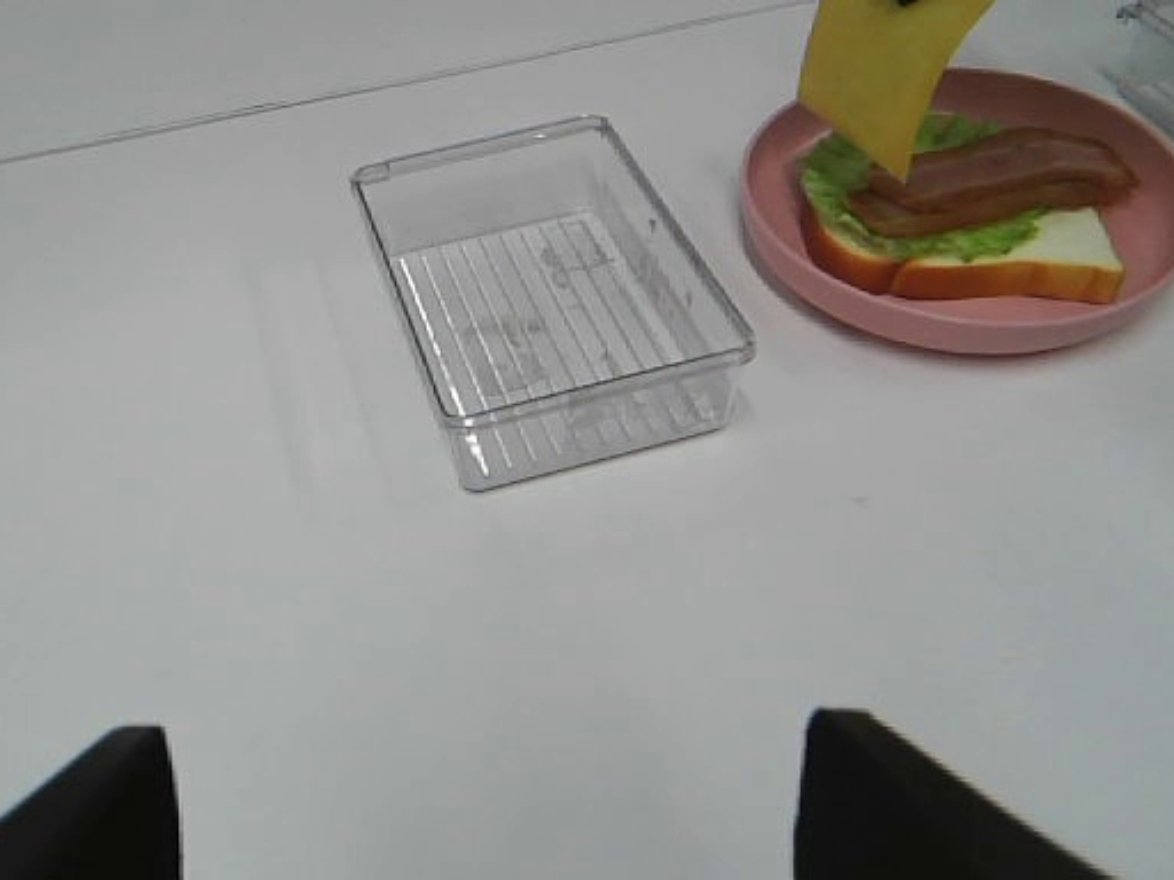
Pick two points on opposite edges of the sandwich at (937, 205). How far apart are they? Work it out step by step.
True size: about 13.4 cm
Edge pixels: (804, 202), (1098, 210)
Apparent size = sqrt((1098 - 804)^2 + (210 - 202)^2) = 294 px
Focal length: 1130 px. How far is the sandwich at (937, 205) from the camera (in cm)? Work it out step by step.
Depth = focal length * true size / apparent size = 1130 * 13.4 / 294 = 51.5 cm
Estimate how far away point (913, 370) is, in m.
0.510
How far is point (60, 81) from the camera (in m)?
0.728
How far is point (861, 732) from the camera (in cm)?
11.0
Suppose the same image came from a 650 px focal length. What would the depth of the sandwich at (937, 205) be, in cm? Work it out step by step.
Depth = focal length * true size / apparent size = 650 * 13.4 / 294 = 29.6 cm
